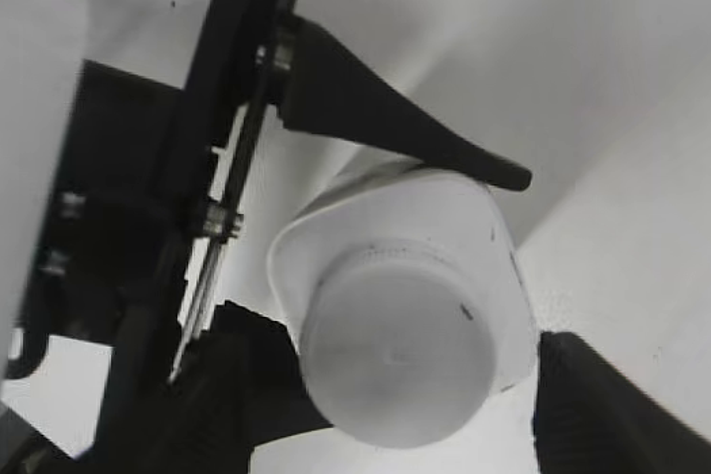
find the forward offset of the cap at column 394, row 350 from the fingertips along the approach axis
8 mm
